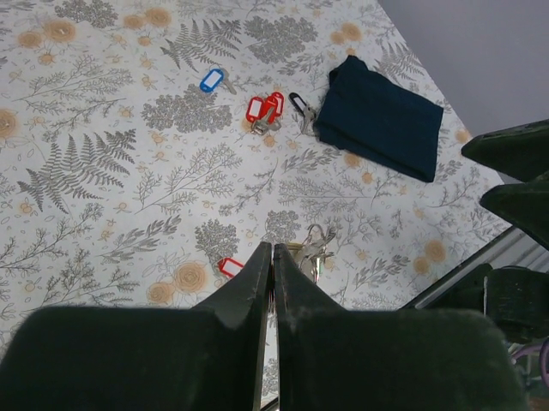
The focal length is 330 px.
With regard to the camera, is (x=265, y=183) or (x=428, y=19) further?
(x=428, y=19)

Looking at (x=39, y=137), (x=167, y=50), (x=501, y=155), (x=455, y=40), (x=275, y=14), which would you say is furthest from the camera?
(x=455, y=40)

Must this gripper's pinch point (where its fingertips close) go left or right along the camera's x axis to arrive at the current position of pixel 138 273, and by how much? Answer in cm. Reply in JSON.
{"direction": "left", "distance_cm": 16.6}

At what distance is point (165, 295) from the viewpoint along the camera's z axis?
410 millimetres

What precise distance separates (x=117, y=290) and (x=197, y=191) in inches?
6.36

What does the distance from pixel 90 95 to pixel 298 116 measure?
1.025 feet

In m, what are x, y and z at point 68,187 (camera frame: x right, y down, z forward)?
(-0.264, -0.028, 0.418)

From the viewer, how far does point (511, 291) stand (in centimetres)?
40.2

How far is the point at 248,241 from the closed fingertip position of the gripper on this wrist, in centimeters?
31.5

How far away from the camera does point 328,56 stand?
62.0 cm

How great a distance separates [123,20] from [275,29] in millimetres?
256

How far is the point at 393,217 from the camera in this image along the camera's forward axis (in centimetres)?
54.3

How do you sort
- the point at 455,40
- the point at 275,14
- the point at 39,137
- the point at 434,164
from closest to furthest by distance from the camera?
the point at 39,137 < the point at 434,164 < the point at 275,14 < the point at 455,40

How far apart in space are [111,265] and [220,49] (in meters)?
0.39

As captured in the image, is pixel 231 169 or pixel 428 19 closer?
pixel 231 169

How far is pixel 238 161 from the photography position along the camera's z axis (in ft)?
1.63

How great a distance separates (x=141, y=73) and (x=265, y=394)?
48.2 cm

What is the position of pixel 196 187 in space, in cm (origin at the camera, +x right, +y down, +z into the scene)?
(-11.1, -3.2, 46.6)

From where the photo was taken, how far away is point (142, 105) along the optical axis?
483mm

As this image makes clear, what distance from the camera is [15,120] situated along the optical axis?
1.398ft

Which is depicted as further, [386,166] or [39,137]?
[386,166]

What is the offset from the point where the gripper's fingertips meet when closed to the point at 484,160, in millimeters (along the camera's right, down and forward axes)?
(119, -46, 34)

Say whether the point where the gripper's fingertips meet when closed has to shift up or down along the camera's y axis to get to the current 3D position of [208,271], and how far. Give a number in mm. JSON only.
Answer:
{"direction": "down", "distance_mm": 62}

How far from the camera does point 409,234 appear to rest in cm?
54.1

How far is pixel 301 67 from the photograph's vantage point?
0.59 metres

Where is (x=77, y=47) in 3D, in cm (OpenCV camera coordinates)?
(-29.2, -23.9, 48.4)

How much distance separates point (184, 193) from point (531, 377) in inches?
23.33
